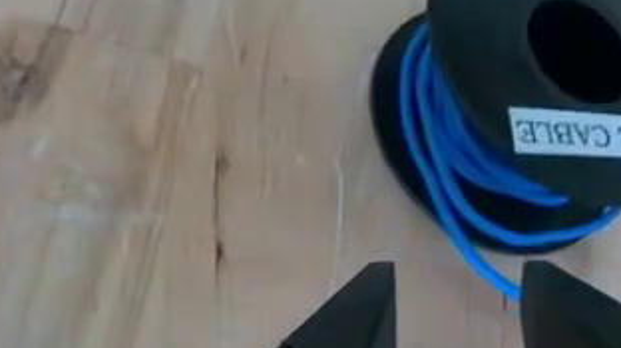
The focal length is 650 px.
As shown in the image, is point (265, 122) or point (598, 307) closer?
point (598, 307)

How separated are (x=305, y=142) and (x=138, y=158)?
0.110ft

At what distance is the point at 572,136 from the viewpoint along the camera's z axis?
11.4 cm

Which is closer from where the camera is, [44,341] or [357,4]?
[44,341]

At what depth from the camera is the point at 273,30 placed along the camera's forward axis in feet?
0.485

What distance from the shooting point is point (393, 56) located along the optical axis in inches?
5.97

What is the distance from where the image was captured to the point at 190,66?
0.139m

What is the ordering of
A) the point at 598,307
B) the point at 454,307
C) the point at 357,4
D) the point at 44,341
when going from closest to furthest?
the point at 598,307 → the point at 44,341 → the point at 454,307 → the point at 357,4

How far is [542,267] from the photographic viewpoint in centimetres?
9.6

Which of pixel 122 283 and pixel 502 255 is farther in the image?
pixel 502 255

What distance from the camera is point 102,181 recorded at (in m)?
0.124

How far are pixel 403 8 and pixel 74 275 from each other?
9.8 centimetres

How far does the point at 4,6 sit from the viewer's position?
0.438ft

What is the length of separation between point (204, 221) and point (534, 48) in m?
0.075

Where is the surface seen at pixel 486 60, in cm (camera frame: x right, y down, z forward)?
(3.3, -2.1, 11.7)

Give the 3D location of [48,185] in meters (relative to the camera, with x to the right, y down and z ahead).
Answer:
(-0.046, 0.002, 0.122)

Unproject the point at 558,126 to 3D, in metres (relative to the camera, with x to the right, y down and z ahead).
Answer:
(0.046, -0.009, 0.114)

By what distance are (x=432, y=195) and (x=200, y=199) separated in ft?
0.157

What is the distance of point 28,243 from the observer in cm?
11.7

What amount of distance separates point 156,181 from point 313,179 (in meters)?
0.031

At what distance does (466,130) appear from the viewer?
12.0 centimetres

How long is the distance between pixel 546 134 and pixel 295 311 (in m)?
0.058

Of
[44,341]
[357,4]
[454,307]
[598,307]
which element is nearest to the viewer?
[598,307]
